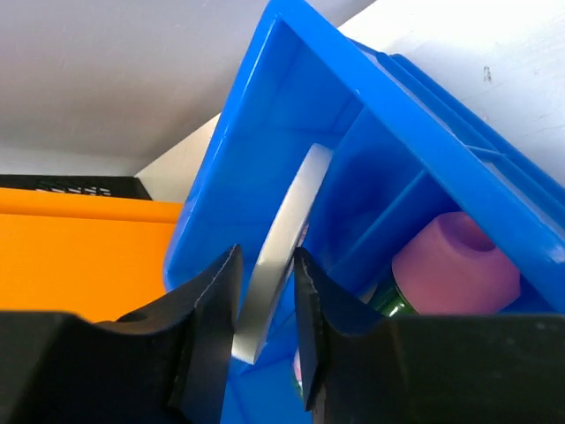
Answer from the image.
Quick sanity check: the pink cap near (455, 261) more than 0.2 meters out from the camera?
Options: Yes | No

No

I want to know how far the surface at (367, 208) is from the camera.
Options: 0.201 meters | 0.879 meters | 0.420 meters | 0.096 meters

0.201 meters

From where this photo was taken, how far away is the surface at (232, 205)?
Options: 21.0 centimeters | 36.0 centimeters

21.0 centimeters

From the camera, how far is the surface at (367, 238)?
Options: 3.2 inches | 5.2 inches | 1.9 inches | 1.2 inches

5.2 inches

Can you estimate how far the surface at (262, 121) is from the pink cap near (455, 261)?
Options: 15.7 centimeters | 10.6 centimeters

10.6 centimeters

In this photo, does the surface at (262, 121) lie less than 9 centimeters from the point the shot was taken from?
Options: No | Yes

No

